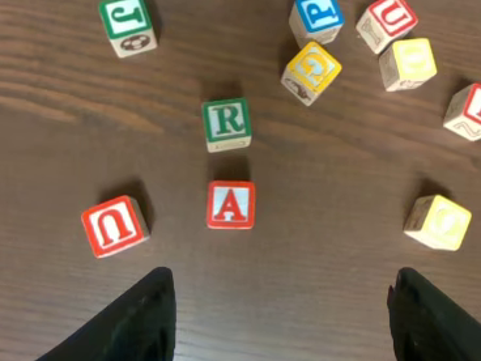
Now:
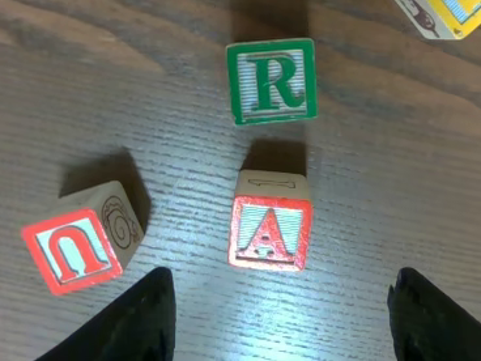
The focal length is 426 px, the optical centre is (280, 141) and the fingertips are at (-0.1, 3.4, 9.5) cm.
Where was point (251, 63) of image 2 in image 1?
[215, 111]
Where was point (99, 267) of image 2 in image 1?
[128, 235]
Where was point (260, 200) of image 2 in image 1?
[224, 184]
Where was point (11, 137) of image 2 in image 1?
[70, 175]
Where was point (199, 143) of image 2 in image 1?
[185, 170]
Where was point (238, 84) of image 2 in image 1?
[209, 121]
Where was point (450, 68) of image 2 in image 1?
[323, 121]
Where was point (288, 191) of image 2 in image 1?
[239, 181]
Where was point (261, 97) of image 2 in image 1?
[221, 127]
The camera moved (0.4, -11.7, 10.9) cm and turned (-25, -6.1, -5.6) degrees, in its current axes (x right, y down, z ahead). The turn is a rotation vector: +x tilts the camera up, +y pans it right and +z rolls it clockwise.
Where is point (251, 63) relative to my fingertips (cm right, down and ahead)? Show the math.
Same point in image 1: (215, 111)
Lens distortion: small
Without the rotation = (215, 111) rotated by (25, 6.1, 5.6) degrees = (269, -99)
Shift in y = -99 - 63 = -162 px
Pixels from centre = -99 - 141 = -240 px
Depth = (focal length × move down - pixels from centre × move ahead) / shift = (426 × (-11.7) - (-240) × 10.9) / (-162) = (-4984.2 - (-2616)) / (-162) = -2368.2 / (-162) = 14.6 cm
Right of the camera = (x - centre x) × depth / focal length = (251 - 280) × 14.6 / 426 = -1.0 cm
Down from the camera = (y - centre y) × depth / focal length = (63 - 141) × 14.6 / 426 = -2.7 cm
Offset = (right, down, depth) - fingertips = (-1.0, -2.7, 14.6) - (-0.1, 3.4, 9.5) = (-0.9, -6.1, 5.1) cm
Between the fingers? no
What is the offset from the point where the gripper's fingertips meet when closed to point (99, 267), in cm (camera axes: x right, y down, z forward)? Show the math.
Same point in image 1: (128, 235)
Lens distortion: small
Without the rotation = (128, 235) rotated by (25, 6.1, 5.6) degrees = (178, 33)
Shift in y = 33 - 267 = -234 px
Pixels from centre = 33 - 141 = -108 px
Depth = (focal length × move down - pixels from centre × move ahead) / shift = (426 × (-11.7) - (-108) × 10.9) / (-234) = (-4984.2 - (-1177.2)) / (-234) = -3807 / (-234) = 16.3 cm
Right of the camera = (x - centre x) × depth / focal length = (99 - 280) × 16.3 / 426 = -6.9 cm
Down from the camera = (y - centre y) × depth / focal length = (267 - 141) × 16.3 / 426 = 4.8 cm
Offset = (right, down, depth) - fingertips = (-6.9, 4.8, 16.3) - (-0.1, 3.4, 9.5) = (-6.8, 1.4, 6.8) cm
Between the fingers? no
